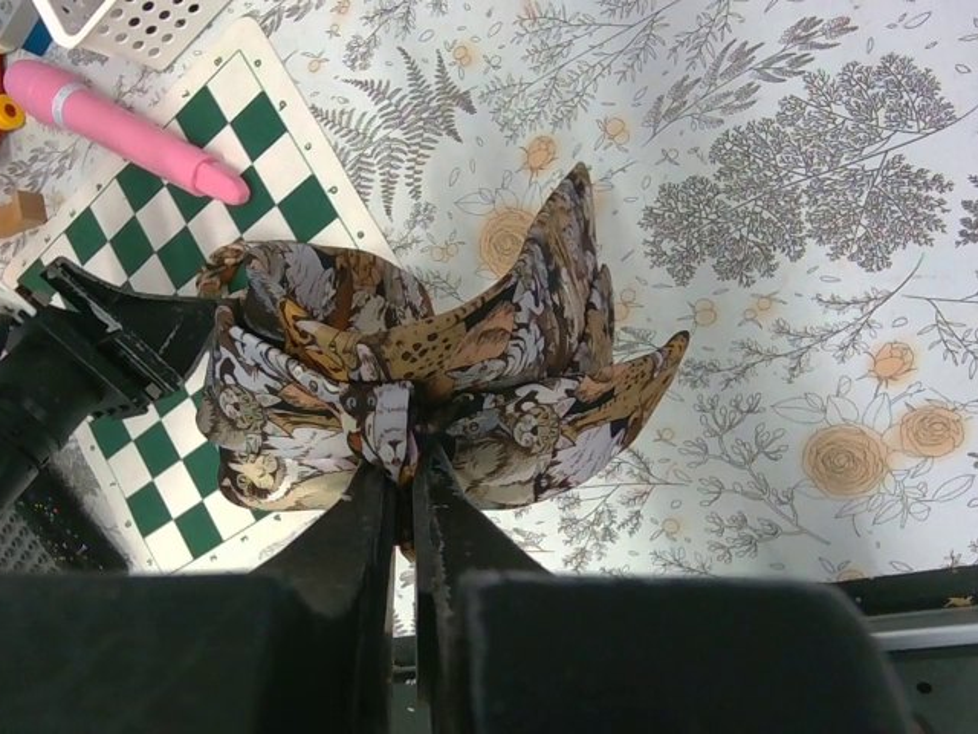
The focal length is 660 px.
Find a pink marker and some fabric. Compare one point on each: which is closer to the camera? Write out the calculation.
Pink marker: pixel (49, 92), depth ≈ 50.0 cm
Fabric: pixel (352, 373), depth ≈ 13.3 cm
Compare the depths: 13.3 < 50.0
Answer: fabric
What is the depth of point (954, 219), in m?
0.323
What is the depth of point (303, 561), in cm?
8.1
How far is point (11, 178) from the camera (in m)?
0.581
